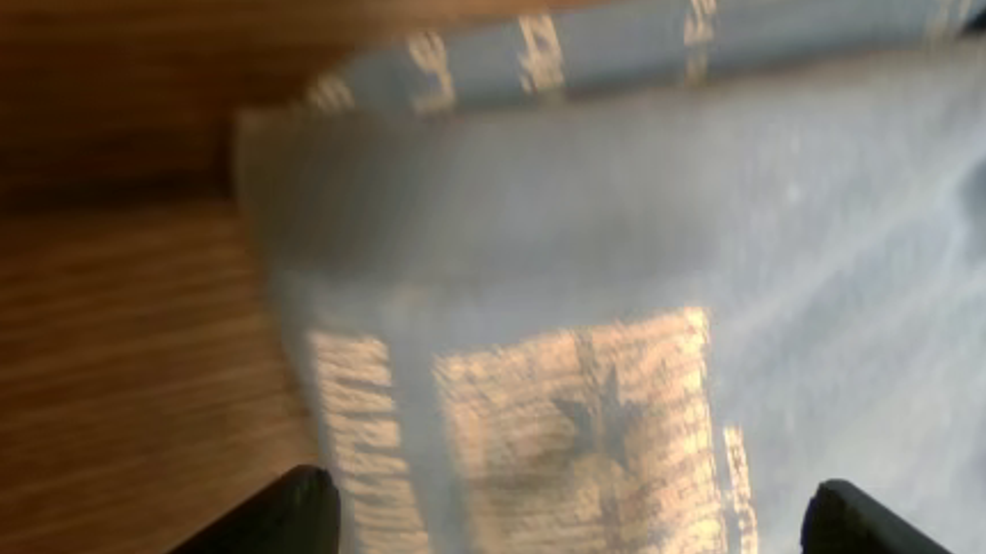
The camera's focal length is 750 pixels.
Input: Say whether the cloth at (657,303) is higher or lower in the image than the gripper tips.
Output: Higher
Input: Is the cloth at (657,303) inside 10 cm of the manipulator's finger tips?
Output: Yes
